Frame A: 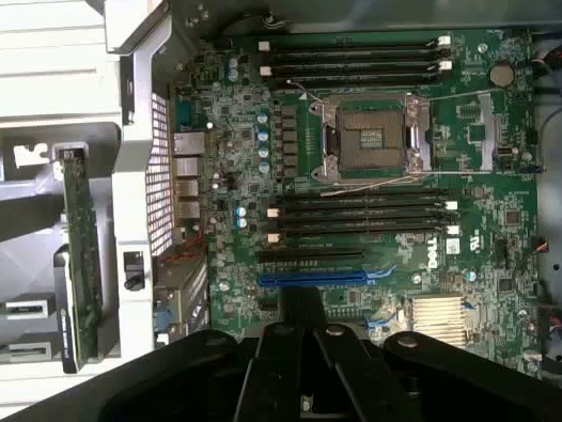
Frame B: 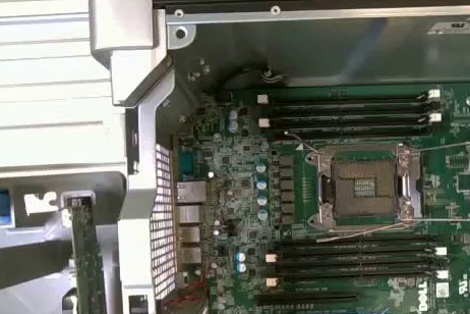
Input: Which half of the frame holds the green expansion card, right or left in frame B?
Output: left
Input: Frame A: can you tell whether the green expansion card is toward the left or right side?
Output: left
